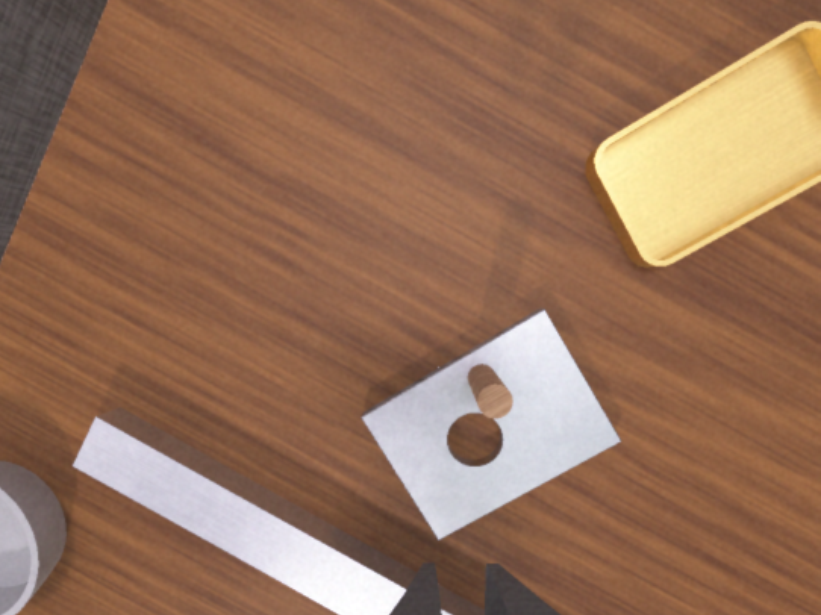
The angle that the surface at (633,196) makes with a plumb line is 90°.
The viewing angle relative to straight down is 3°.
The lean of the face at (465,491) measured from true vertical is 90°.
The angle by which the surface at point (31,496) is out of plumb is 14°.
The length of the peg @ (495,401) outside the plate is 1.6 inches.
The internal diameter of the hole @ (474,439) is 0.9 inches.
